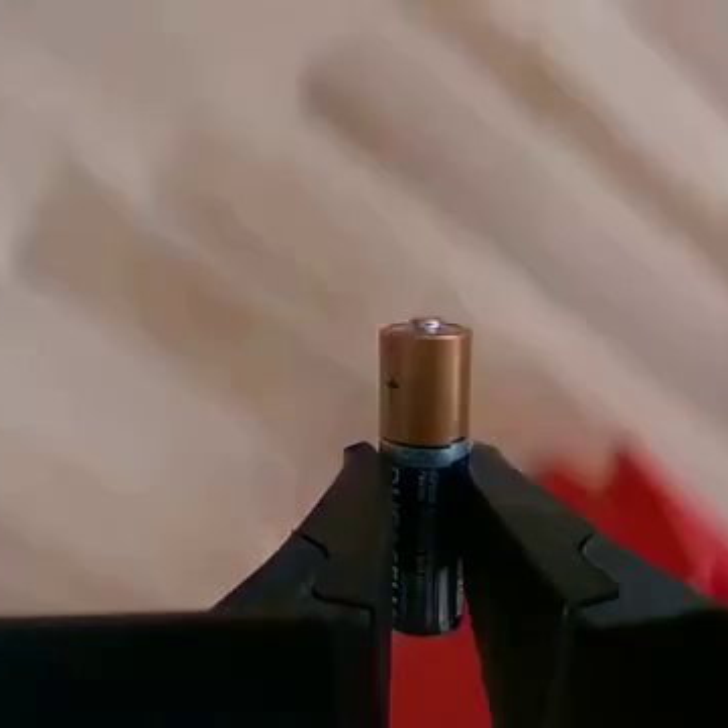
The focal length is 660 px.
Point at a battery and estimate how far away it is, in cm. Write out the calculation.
Position in the image: (425, 344)
Edge pixels: (391, 476), (468, 476)
Apparent size = 468 - 391 = 77 px
True size ~ 1.1 cm
Distance from the camera = focal length * true size / apparent size = 660 * 1.1 / 77 = 9.4 cm
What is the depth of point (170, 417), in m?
0.217
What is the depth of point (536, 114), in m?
0.209
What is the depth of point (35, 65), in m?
0.186
